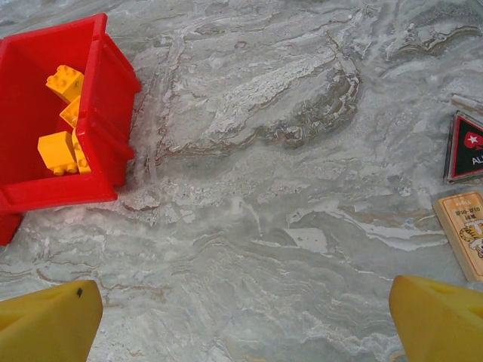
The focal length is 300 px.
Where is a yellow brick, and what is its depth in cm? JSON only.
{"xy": [56, 147], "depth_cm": 29.7}
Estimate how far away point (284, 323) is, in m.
0.223
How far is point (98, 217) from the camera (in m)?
0.294
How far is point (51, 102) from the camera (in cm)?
34.5
